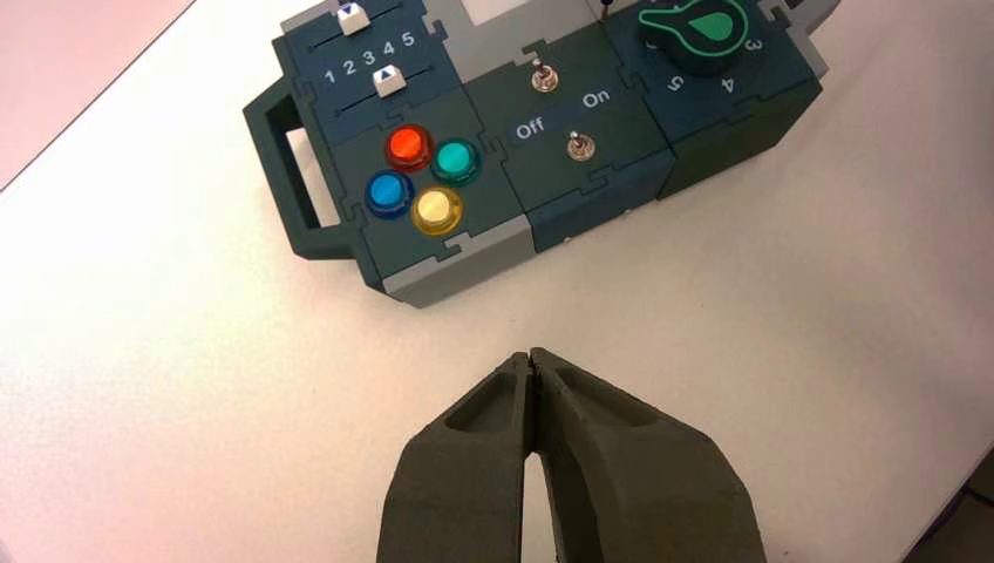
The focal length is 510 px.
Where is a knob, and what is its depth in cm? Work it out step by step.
Position in the image: (699, 29)
Endpoints: (642, 38), (746, 38)
Apparent span = 746 - 642 = 104 px
Real span ≈ 6.1 cm
Depth = focal length * real span / apparent span = 510 * 6.1 / 104 = 29.9 cm
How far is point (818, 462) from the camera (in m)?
0.35
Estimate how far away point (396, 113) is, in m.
0.34
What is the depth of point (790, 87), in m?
0.31
